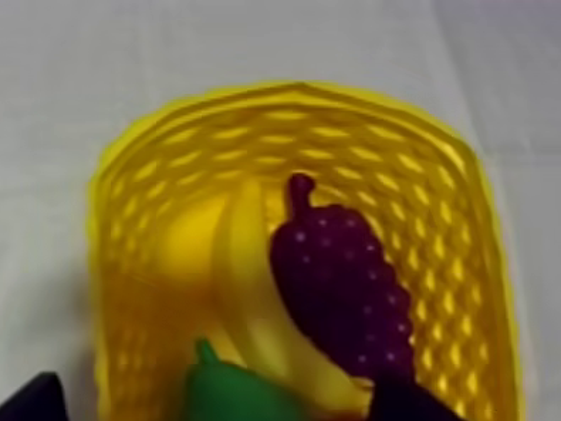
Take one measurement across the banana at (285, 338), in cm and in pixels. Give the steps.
True size ≈ 12.3 cm
Opposite edges: (221, 217), (325, 413)
Apparent size = √((325 - 221)² + (413 - 217)²) = 222 px
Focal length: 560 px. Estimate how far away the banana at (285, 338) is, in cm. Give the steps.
Depth = focal length × true size / apparent size = 560 × 12.3 / 222 = 31.0 cm
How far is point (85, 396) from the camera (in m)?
0.298
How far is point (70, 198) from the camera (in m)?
0.321
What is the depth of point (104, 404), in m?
0.196
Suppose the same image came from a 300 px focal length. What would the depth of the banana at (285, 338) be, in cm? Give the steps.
Depth = focal length × true size / apparent size = 300 × 12.3 / 222 = 16.6 cm
